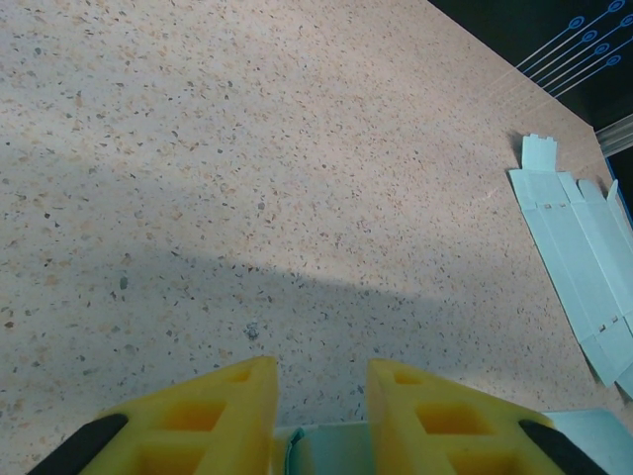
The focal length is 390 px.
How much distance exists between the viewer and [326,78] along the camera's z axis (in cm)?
30.0

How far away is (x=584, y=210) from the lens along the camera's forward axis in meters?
0.510

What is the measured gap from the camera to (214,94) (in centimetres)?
23.3

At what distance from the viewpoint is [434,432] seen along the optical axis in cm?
7.2

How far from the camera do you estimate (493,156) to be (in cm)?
41.7

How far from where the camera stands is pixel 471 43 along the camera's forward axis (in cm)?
50.1

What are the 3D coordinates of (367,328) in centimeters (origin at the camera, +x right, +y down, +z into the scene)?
(3.1, 5.6, 23.5)

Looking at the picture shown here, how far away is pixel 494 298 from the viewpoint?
1.059 ft

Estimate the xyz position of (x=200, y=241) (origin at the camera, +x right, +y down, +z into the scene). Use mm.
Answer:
(-59, 3, 194)

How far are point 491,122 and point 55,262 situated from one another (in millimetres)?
449

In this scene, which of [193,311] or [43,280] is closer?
[43,280]

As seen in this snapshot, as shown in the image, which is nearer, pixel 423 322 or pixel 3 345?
pixel 3 345

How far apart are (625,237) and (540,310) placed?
33.2cm

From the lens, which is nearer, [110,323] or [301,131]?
[110,323]

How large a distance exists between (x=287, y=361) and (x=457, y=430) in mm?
136

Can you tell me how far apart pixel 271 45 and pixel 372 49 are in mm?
119

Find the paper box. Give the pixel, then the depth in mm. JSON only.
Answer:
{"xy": [346, 450], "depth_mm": 84}

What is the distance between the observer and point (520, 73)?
57.1 centimetres
